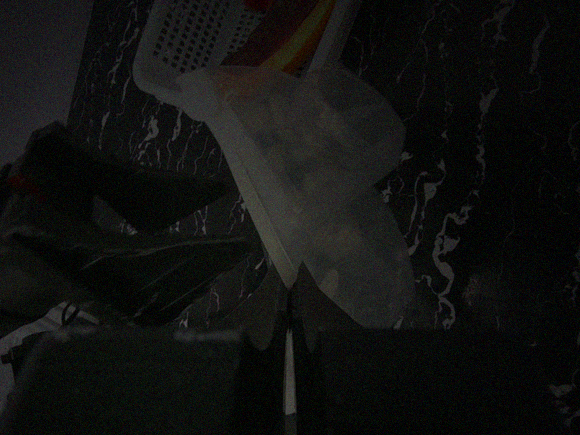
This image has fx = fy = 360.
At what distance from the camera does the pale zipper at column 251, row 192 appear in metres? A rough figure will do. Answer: 0.13 metres
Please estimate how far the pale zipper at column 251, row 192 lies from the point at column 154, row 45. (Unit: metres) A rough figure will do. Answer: 0.43 metres
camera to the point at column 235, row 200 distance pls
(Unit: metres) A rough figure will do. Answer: 0.50 metres
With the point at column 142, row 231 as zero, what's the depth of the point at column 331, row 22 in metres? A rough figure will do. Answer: 0.07 metres
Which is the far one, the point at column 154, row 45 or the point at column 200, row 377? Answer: the point at column 154, row 45
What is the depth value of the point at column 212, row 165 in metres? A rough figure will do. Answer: 0.52 metres
